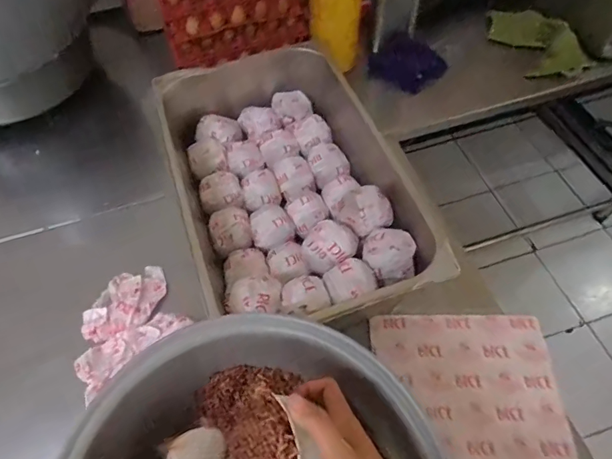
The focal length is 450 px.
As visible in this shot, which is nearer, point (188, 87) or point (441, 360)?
point (441, 360)

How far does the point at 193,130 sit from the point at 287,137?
0.175 metres

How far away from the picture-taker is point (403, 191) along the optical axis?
656mm

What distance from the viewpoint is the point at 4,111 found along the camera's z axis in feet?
3.356

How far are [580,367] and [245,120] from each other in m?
1.394

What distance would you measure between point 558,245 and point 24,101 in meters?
1.823

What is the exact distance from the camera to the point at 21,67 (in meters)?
1.000

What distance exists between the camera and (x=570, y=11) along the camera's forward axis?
3.397ft

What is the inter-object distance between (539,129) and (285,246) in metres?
1.567

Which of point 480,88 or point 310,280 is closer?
point 310,280

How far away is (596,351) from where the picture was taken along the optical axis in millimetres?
1516

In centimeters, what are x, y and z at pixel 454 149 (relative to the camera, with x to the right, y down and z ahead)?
(58.9, -32.0, 180.7)

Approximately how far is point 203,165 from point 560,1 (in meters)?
0.924

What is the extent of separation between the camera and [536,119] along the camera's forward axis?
1.847 metres

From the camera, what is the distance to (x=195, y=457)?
0.334 meters

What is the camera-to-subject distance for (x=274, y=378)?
56.4 centimetres

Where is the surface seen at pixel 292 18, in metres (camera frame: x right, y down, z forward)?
(-0.029, -0.443, 0.933)

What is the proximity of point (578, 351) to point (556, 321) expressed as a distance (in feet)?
0.368

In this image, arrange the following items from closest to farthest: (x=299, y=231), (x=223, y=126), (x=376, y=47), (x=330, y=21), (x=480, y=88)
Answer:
(x=299, y=231) < (x=223, y=126) < (x=330, y=21) < (x=376, y=47) < (x=480, y=88)

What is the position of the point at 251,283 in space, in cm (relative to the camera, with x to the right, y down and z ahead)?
(-7.5, 7.3, 60.3)

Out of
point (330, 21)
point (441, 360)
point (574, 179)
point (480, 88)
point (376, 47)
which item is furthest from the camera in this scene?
point (574, 179)

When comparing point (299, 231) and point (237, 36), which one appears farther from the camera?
point (237, 36)

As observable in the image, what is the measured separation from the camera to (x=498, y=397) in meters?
0.629
